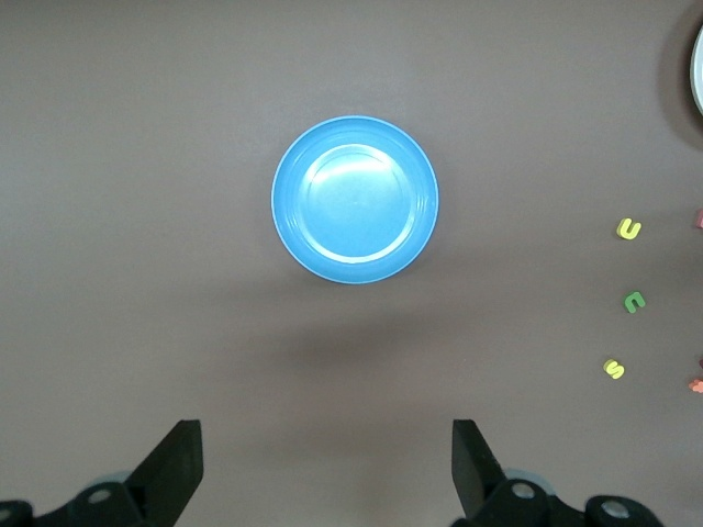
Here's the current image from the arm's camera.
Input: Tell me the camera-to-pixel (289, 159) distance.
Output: Its depth is about 496 millimetres.
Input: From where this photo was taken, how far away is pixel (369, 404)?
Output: About 576 millimetres.
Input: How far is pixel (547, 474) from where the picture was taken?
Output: Pixel (547, 474) sits about 604 millimetres away.
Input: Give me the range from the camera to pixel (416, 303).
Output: Its depth is about 552 millimetres.
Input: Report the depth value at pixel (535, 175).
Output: Roughly 526 millimetres from the viewpoint.
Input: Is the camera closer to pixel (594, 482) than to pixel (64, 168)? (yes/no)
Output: no
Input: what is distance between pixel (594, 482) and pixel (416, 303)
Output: Just about 379 millimetres.
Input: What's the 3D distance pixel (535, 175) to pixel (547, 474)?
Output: 422 millimetres or so.
